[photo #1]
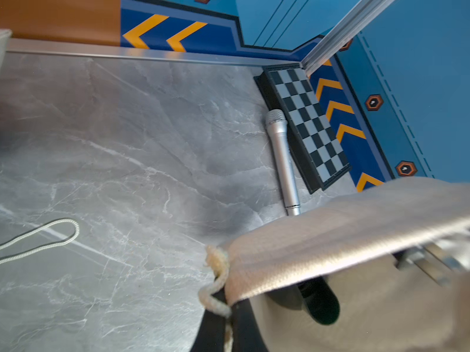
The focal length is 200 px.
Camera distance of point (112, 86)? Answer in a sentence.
Its depth is about 12.8 inches.
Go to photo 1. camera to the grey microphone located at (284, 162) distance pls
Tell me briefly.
17.3 inches from the camera.
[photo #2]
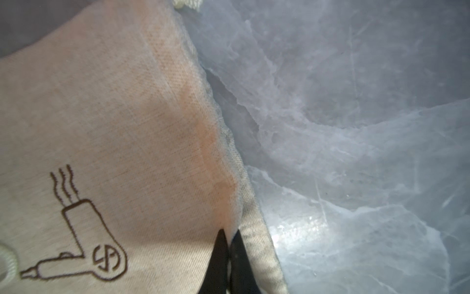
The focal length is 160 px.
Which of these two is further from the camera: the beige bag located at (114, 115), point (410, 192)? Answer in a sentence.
Point (410, 192) is deeper.
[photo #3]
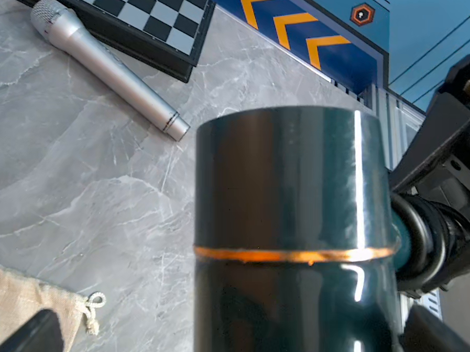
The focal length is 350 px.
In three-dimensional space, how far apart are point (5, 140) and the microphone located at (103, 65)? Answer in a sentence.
That's roughly 5.2 inches.
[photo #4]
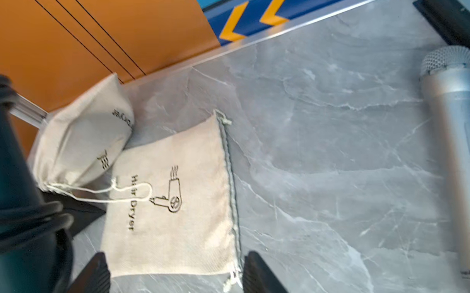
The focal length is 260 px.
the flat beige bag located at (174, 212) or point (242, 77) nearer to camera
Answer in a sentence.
It looks like the flat beige bag located at (174, 212) is nearer.
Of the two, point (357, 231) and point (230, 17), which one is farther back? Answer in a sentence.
Point (230, 17), it's more distant.
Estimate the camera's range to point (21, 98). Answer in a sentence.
It's 25.2 inches away.
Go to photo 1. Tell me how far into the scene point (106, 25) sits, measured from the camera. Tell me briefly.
Somewhere near 13.0 inches.
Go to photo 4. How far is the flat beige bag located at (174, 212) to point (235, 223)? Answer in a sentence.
It's about 4.0 inches.
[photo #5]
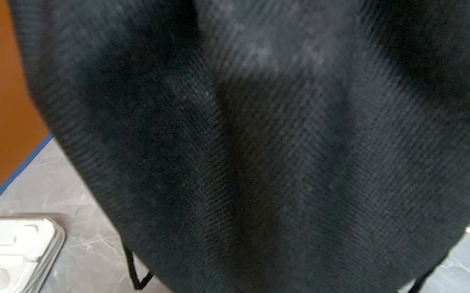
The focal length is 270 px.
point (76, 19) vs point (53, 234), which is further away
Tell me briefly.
point (53, 234)
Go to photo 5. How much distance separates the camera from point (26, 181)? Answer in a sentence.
The depth is 10.1 inches.
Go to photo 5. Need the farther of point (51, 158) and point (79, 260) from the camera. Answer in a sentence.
Point (51, 158) is the farther one.
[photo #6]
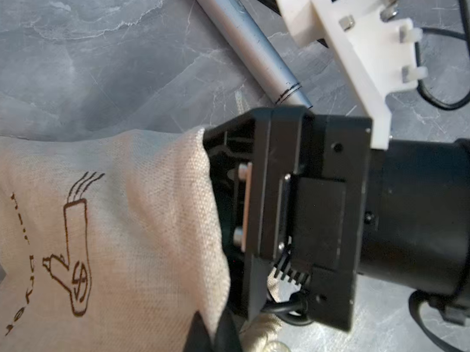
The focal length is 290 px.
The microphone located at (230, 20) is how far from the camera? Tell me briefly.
Close to 11.4 inches.
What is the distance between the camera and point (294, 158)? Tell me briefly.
Around 3.5 inches.
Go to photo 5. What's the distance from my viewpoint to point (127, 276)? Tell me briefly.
About 7.3 inches from the camera.
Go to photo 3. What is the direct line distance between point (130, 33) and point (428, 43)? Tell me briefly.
About 22.0 inches.
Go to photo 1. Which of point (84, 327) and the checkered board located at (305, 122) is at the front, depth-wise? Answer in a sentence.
Point (84, 327) is closest.
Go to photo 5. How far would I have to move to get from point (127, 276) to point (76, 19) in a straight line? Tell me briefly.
~6.9 inches
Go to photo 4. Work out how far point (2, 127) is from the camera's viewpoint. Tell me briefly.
3.3 inches.
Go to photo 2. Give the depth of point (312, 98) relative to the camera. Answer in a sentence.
It's about 4.0 inches away.
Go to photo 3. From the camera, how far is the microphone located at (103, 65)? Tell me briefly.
Maybe 16.8 inches.
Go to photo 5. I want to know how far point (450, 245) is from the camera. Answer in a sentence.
That's 2.5 inches.
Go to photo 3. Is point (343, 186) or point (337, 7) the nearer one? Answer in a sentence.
The closer one is point (343, 186).
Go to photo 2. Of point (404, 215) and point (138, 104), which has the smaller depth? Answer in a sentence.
Point (138, 104) is the nearer one.
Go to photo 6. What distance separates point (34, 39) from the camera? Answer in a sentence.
The depth is 11.3 inches.
